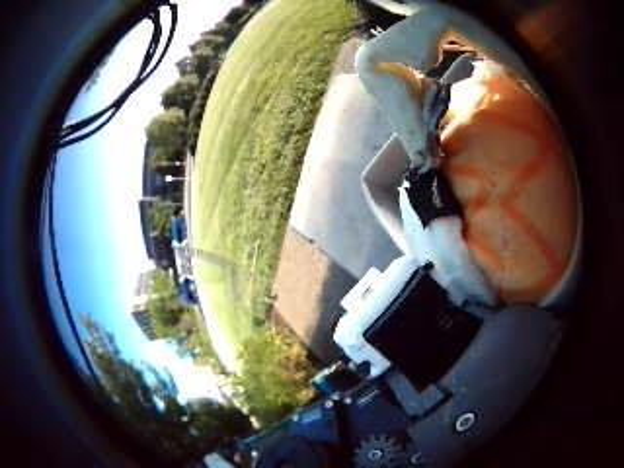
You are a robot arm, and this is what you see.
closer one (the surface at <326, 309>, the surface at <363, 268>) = the surface at <363, 268>
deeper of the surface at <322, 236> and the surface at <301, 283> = the surface at <301, 283>
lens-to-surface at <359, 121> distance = 13 inches
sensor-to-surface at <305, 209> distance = 21 inches
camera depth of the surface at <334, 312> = 47 inches
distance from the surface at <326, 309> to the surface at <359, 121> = 53 inches
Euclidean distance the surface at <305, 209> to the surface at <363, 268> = 11 inches
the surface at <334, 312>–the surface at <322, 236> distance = 40 inches
